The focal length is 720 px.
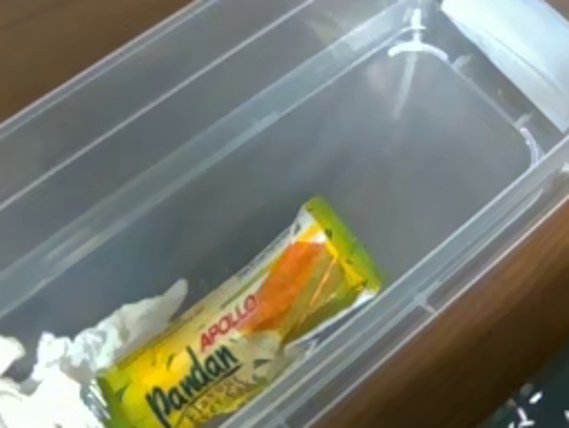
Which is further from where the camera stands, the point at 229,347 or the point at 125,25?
the point at 125,25

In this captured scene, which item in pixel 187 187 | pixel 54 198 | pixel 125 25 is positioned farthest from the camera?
pixel 125 25

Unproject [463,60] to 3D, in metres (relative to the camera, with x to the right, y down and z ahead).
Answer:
(0.096, -0.081, 0.381)

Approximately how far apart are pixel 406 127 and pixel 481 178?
0.047m

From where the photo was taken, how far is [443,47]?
38.4 cm

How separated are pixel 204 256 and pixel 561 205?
7.01 inches

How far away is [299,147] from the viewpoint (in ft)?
1.201

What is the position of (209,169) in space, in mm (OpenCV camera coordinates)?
(-37, -21, 359)

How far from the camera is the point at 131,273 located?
33.8cm

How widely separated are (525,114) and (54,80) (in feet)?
0.805

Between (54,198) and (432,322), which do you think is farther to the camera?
(432,322)

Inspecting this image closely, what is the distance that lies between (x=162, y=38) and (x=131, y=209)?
0.337ft

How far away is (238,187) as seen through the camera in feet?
1.170

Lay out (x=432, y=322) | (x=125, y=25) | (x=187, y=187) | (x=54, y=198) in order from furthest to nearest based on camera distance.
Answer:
(x=125, y=25), (x=187, y=187), (x=432, y=322), (x=54, y=198)

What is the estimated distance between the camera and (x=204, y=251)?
1.125ft

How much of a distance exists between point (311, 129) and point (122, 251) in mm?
112

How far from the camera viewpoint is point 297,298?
31.9cm

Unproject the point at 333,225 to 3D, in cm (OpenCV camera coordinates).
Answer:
(2.3, 0.5, 33.0)

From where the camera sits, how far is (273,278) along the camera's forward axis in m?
0.317

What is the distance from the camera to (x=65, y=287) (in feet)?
1.096

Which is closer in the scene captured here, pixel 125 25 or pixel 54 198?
pixel 54 198

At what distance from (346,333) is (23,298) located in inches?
6.38

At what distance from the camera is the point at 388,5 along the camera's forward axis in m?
0.361
